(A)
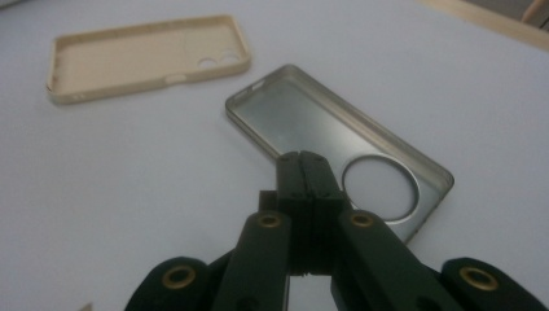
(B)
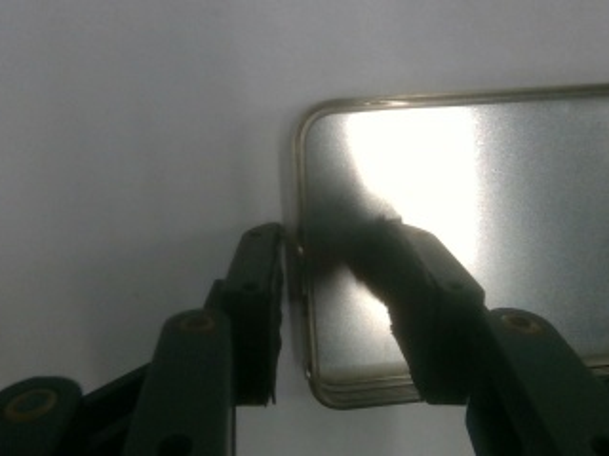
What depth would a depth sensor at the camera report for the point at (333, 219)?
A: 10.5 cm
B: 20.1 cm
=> A: 10.5 cm
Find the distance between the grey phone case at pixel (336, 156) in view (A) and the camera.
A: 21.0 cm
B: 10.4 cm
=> A: 21.0 cm
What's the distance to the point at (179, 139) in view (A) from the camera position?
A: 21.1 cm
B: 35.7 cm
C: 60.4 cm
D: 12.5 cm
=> A: 21.1 cm
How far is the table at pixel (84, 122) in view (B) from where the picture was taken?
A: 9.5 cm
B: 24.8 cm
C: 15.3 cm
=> A: 9.5 cm
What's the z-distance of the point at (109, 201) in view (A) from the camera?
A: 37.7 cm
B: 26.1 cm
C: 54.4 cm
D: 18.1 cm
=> D: 18.1 cm
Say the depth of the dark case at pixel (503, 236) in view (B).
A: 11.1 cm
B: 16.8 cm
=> A: 11.1 cm
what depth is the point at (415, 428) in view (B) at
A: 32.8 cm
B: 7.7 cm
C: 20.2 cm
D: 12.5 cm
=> D: 12.5 cm
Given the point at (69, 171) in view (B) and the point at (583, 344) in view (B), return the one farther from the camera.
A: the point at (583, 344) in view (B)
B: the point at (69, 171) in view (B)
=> A: the point at (583, 344) in view (B)
